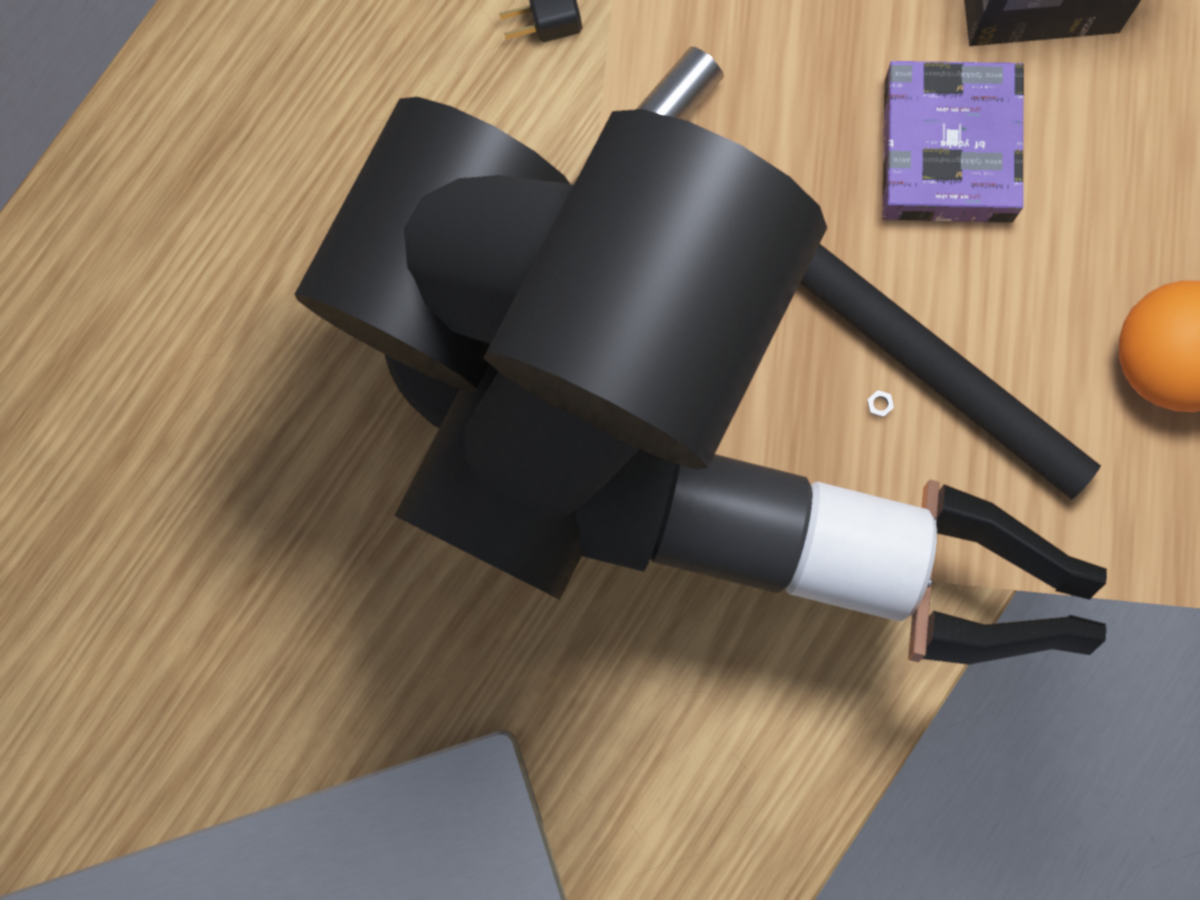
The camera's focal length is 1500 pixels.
Question: Work out how far the plug at (548, 19) is from the camera's viewpoint.
Answer: ~87.2cm

Question: Is the box at (953, 141) nearer than 40cm to the camera or not? Return a boolean.
Answer: false

Question: depth of the nut at (885, 398)
Answer: ~84.8cm

Question: How far are the plug at (548, 19) and point (804, 281) from each other?
Answer: ~21.3cm

Question: Need depth of point (804, 295) from the camera.
Answer: ~86.3cm

Question: nearer the camera? point (1173, 694) or point (924, 171)
Answer: point (924, 171)

Question: Give me the range from the camera to point (1130, 631).
Answer: ~159.1cm

